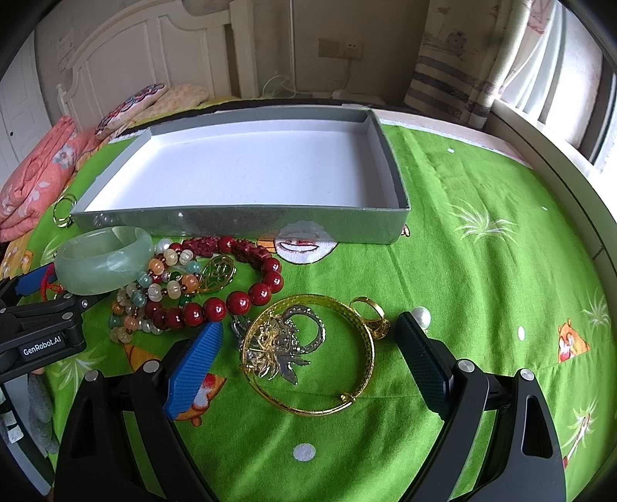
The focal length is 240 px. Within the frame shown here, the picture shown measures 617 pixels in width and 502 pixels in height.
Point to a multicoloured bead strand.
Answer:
(154, 290)

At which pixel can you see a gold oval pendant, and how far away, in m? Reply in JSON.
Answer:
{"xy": [218, 272], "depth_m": 0.129}

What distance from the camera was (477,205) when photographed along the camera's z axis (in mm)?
175

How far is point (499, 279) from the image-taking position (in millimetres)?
127

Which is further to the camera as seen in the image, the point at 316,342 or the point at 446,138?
the point at 446,138

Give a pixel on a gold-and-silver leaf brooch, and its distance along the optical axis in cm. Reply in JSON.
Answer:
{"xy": [282, 344], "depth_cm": 10.6}

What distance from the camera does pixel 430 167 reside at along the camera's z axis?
0.208 metres

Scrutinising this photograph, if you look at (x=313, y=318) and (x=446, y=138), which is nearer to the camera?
(x=313, y=318)

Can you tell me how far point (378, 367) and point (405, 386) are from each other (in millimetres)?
17

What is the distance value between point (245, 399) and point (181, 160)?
23.9 cm

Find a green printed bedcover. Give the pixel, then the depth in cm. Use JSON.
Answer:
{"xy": [482, 270], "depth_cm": 13.3}

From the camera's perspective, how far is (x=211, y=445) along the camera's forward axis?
0.078m

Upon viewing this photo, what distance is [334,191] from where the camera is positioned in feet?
0.581

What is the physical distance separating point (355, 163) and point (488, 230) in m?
0.130

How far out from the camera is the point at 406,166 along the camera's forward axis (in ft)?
0.672

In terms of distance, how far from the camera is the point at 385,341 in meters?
0.111

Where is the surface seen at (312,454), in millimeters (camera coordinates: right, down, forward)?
(1, 89, 79)

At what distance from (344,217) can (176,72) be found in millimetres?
1178

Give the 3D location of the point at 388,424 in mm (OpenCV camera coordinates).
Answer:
(36, 78, 85)

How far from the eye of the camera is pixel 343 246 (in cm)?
14.8
